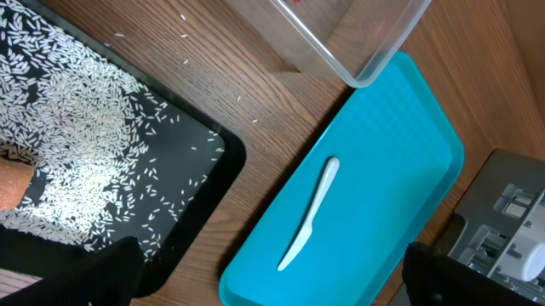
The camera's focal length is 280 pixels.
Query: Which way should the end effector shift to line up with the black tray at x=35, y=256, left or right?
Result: Left.
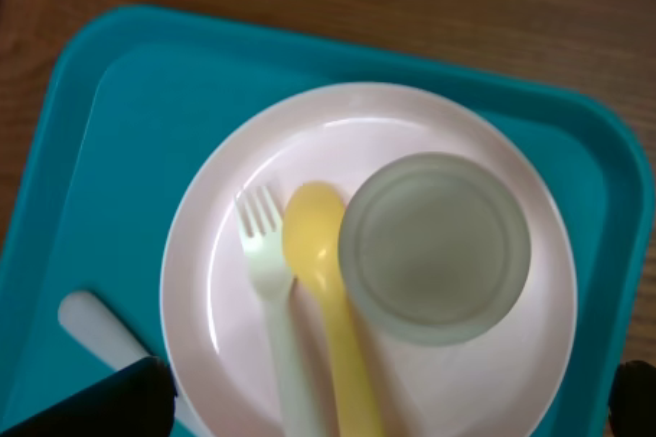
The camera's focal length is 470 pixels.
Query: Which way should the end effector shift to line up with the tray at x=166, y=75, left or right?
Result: Left.
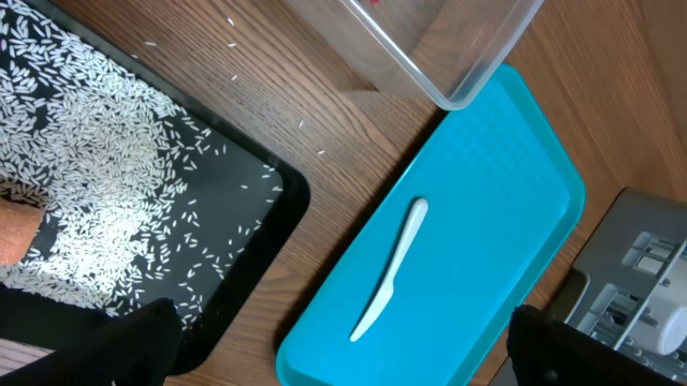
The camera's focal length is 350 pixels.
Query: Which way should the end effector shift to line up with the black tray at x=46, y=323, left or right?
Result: Left.
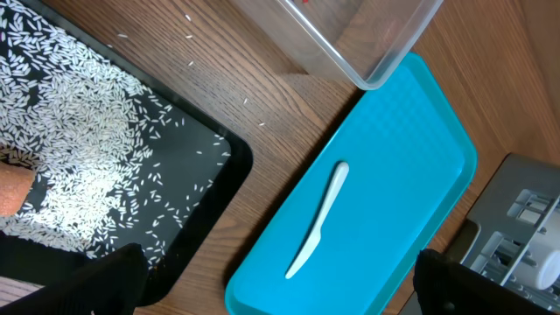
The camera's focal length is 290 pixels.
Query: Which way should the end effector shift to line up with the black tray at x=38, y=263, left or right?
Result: Left.
